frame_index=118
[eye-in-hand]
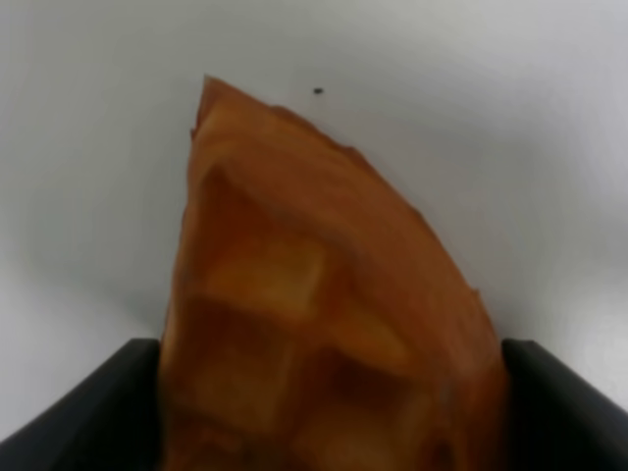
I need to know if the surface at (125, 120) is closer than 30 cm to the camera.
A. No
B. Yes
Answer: B. Yes
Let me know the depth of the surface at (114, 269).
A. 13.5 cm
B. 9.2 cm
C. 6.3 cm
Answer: A. 13.5 cm
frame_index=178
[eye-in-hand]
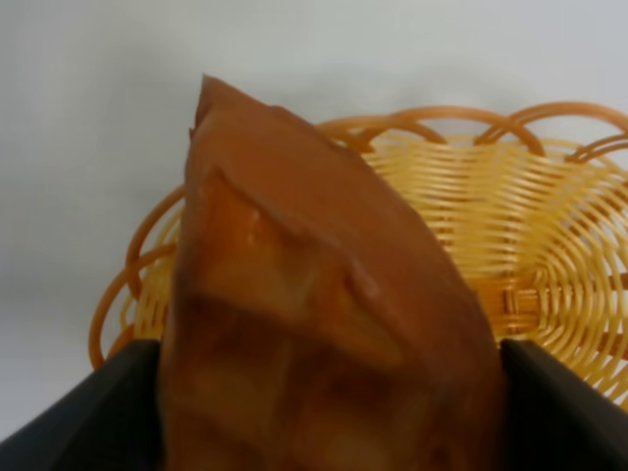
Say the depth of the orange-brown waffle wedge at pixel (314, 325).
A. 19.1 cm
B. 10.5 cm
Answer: B. 10.5 cm
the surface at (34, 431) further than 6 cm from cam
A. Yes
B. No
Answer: A. Yes
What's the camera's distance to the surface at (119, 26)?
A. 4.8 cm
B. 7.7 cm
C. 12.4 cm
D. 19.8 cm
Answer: D. 19.8 cm
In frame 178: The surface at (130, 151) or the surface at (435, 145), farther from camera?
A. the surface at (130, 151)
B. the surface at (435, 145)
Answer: A. the surface at (130, 151)
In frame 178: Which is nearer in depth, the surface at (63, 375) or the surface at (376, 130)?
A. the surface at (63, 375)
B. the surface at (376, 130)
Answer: B. the surface at (376, 130)
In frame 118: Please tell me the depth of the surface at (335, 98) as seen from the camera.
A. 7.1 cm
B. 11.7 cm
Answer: B. 11.7 cm
